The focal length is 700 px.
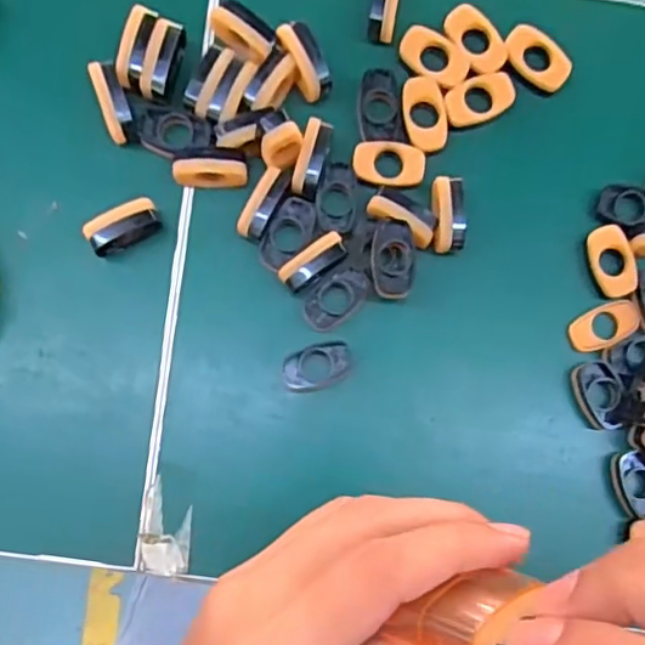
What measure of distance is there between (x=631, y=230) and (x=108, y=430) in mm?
258

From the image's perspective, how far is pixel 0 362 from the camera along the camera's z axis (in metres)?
0.324

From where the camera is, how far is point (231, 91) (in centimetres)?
33.2

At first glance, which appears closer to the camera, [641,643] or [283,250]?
[641,643]

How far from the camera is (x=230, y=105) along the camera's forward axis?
332 mm

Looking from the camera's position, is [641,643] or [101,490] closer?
[641,643]

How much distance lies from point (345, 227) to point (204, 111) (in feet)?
0.258

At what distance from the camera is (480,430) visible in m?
0.331

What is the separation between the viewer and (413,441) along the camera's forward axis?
1.089ft

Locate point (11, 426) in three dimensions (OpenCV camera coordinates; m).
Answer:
(-0.141, 0.049, 0.318)

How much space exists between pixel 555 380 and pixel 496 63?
14.8 cm

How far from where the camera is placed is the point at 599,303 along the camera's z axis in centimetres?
33.4

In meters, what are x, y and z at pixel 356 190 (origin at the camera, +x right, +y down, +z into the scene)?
(0.016, -0.057, 0.336)

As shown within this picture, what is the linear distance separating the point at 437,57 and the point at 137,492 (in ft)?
0.800

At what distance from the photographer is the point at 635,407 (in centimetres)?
31.4

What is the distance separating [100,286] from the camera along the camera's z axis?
0.332 m

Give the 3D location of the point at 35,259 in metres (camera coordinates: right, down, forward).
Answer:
(-0.130, -0.025, 0.334)

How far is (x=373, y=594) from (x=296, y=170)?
0.214 meters

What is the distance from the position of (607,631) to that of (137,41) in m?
0.305

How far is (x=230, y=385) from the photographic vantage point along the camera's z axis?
0.325 m
